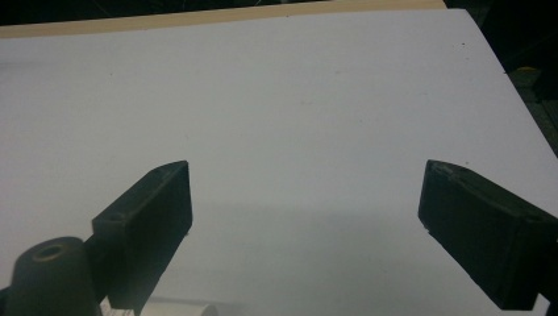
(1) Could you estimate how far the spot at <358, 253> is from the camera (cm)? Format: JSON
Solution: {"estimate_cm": 15.5}
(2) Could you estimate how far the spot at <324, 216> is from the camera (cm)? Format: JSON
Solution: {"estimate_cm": 17.2}
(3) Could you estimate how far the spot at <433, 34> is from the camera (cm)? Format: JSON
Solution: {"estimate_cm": 28.1}
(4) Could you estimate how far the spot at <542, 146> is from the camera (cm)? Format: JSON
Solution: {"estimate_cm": 18.3}
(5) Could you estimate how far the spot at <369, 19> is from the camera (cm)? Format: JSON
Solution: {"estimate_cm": 31.7}
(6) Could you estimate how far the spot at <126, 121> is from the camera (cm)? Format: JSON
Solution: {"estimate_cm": 26.0}
